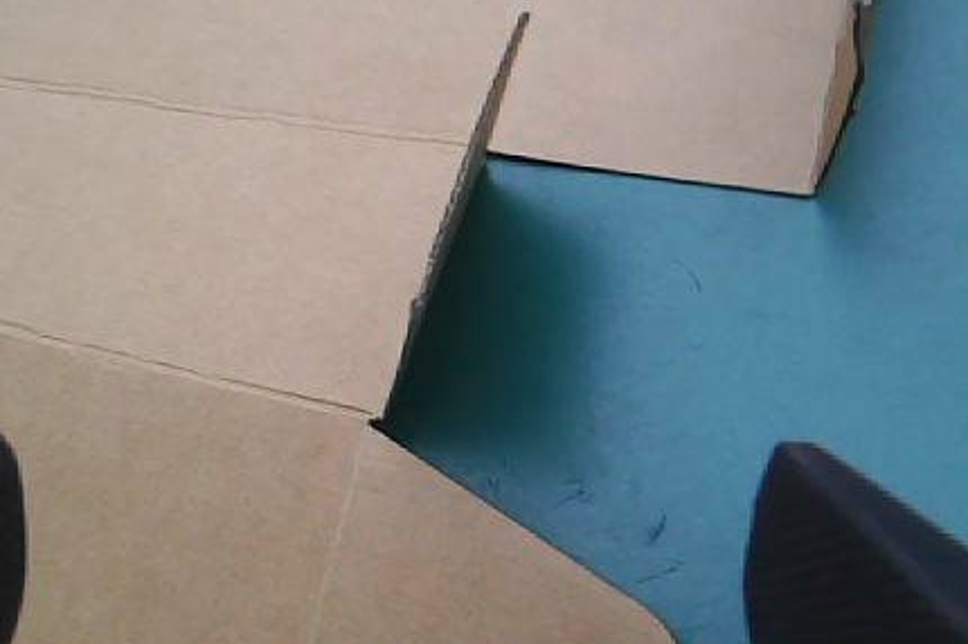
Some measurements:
<question>teleop check: sideways distance from claw to the brown box @ x=221, y=185?
A: left by 0.06 metres B: right by 0.06 metres</question>
<answer>A</answer>
<question>How far is the brown box @ x=221, y=185 in front of your fingers, counting only the direction they point?
A: 0.06 metres B: 0.13 metres C: 0.27 metres</question>
<answer>C</answer>
